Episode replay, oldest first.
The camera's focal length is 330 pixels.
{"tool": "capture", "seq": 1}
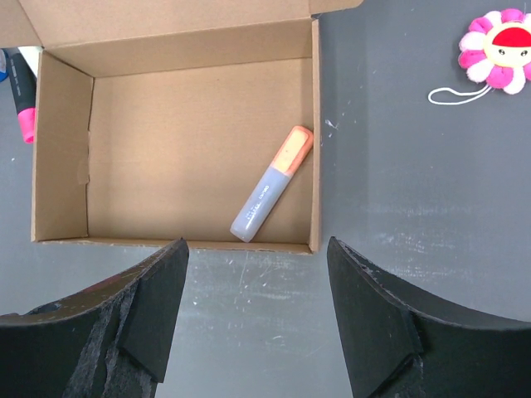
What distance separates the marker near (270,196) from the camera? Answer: Approx. 29.4 centimeters
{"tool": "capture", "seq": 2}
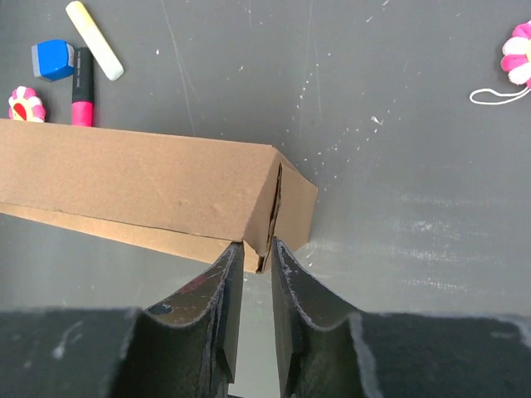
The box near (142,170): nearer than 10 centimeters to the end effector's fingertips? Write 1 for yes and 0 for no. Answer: 1
